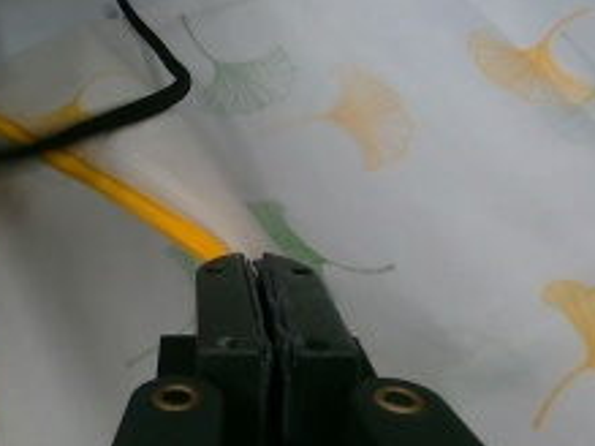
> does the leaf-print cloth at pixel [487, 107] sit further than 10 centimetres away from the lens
Yes
